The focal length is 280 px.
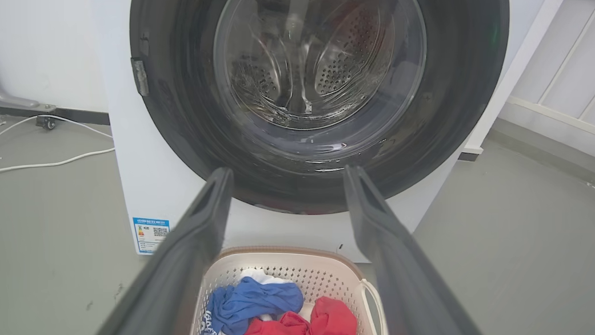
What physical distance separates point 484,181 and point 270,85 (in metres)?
1.149

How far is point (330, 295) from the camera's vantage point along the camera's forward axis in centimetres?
59.8

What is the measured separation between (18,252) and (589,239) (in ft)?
5.728

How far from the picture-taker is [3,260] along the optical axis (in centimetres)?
59.3

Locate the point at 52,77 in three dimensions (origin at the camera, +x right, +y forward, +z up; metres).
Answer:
(-0.846, 0.936, 0.311)

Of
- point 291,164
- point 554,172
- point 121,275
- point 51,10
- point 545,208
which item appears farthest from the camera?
point 554,172

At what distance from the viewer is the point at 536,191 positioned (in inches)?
47.18

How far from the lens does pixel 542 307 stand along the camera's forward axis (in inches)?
28.48

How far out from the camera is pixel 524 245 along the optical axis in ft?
2.971

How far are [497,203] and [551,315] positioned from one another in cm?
46.7

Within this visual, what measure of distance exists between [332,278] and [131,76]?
50.3cm

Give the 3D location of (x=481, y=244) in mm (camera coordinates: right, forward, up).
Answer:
(586, 886, -245)

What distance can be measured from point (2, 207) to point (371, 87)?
94.0 cm

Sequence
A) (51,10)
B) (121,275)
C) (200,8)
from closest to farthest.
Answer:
(200,8), (121,275), (51,10)

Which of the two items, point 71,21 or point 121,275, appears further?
point 71,21

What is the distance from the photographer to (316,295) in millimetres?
603

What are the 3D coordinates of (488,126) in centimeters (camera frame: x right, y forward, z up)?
(86.3, 123.5, 18.6)

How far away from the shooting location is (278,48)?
0.421m

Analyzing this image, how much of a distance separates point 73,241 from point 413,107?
79.0 cm

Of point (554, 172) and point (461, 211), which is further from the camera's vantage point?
point (554, 172)

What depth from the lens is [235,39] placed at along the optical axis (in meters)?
0.396

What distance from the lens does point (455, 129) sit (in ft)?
1.382

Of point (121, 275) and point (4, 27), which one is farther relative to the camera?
point (4, 27)
